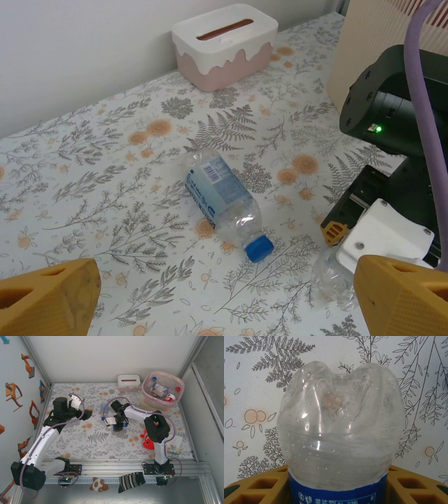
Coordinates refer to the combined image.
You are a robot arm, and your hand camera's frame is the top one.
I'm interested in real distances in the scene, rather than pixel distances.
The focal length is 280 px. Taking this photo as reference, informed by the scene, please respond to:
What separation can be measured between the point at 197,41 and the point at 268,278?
1.328 ft

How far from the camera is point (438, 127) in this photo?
7.41 inches

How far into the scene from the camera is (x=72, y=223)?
370mm

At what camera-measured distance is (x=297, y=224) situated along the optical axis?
1.235 feet

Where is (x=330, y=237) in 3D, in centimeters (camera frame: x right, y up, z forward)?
(12.9, -8.2, 32.1)

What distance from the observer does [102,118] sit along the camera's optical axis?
0.489 m

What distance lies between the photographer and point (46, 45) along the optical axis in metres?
0.447

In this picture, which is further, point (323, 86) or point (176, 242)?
point (323, 86)

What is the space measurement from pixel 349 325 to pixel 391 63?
27.5 cm

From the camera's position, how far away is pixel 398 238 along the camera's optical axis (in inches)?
8.85

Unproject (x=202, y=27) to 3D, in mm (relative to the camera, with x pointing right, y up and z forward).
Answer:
(-35, 266, 519)

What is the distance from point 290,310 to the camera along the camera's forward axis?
0.312 meters

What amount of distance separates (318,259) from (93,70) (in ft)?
1.644

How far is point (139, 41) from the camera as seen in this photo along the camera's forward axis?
53.6 centimetres

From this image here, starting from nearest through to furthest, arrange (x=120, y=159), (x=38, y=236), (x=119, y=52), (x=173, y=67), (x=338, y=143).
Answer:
(x=38, y=236) → (x=120, y=159) → (x=338, y=143) → (x=119, y=52) → (x=173, y=67)

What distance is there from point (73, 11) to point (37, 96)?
0.531 ft
